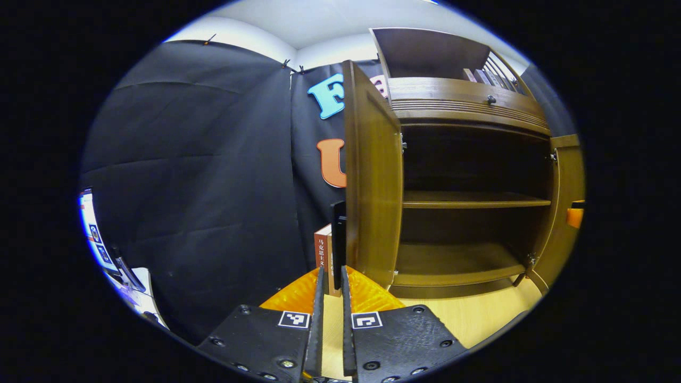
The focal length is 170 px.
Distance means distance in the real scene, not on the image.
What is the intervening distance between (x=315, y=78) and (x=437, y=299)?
1.561 metres

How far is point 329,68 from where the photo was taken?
916 mm

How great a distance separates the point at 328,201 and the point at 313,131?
1.660 feet

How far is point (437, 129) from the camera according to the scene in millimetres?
386

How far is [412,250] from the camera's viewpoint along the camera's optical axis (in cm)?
70.9

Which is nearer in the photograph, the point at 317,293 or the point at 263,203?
the point at 317,293

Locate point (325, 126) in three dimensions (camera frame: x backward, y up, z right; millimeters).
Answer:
(-969, 462, -82)

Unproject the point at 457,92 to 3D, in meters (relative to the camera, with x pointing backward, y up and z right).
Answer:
(-0.292, 0.304, 0.314)

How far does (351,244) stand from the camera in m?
0.161

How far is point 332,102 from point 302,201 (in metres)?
0.747

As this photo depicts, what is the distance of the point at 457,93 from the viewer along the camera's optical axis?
292 mm

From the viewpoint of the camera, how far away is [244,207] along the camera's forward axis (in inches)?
29.36

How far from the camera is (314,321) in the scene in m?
0.062

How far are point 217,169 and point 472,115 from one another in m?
0.957

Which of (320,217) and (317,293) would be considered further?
(320,217)

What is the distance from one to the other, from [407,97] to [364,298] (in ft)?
1.531

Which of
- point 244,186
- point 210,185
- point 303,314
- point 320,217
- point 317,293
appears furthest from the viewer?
point 320,217

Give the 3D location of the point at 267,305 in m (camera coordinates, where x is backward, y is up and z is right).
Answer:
(-0.073, -0.075, -0.042)

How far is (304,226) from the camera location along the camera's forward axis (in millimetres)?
1073

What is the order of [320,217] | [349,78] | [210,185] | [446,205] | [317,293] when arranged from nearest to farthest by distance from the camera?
1. [317,293]
2. [349,78]
3. [446,205]
4. [210,185]
5. [320,217]

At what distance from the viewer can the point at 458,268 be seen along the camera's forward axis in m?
0.476

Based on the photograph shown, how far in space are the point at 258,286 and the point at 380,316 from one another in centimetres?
103.4

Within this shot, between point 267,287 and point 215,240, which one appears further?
point 267,287
